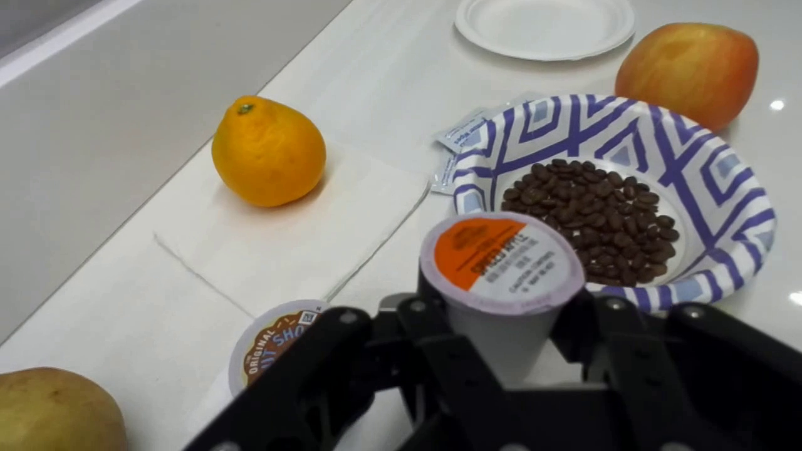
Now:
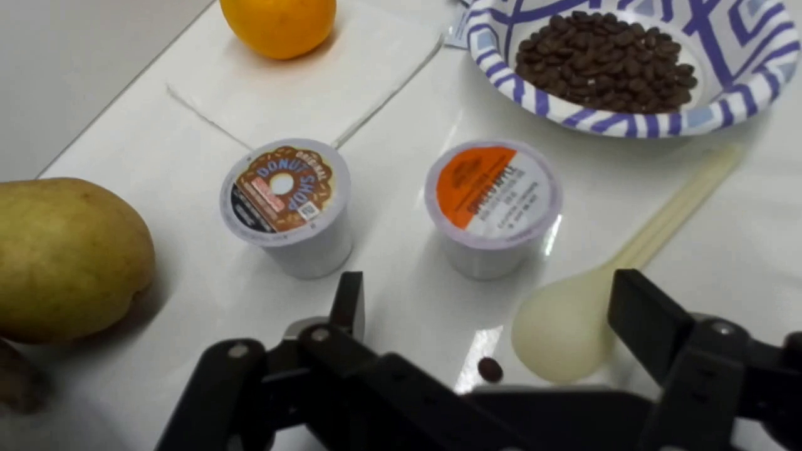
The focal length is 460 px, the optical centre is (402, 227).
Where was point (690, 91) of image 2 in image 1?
[673, 245]
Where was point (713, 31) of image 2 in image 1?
[688, 186]
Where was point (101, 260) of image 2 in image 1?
out of view
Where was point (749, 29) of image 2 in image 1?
[723, 190]
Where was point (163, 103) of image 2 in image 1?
[148, 251]
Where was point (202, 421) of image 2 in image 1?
on the gripper
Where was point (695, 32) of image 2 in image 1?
[671, 185]
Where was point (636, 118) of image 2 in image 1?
[627, 292]
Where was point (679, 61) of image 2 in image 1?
[659, 212]
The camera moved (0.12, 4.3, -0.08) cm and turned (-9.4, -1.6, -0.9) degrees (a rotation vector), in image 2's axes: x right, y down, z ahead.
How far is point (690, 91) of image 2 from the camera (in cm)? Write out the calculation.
Same point in image 1: (673, 245)
Lens distortion: small
Corrected for the turn = (673, 245) rotated by (9.4, 1.6, 0.9) degrees = (693, 173)
Parallax in y = 173 - 91 = 82 px
Pixels from centre = 173 - 227 = -54 px
Depth = (focal length * move down - pixels from centre * move ahead) / parallax = (460 * 4.3 - (-54) * (-0.08)) / 82 = (1978 - 4.32) / 82 = 1973.68 / 82 = 24.1 cm
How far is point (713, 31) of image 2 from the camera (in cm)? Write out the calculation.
Same point in image 1: (688, 186)
Lens distortion: small
Corrected for the turn = (688, 186) rotated by (9.4, 1.6, 0.9) degrees = (716, 111)
Parallax in y = 111 - 31 = 80 px
Pixels from centre = 111 - 227 = -116 px
Depth = (focal length * move down - pixels from centre * move ahead) / parallax = (460 * 4.3 - (-116) * (-0.08)) / 80 = (1978 - 9.28) / 80 = 1968.72 / 80 = 24.6 cm
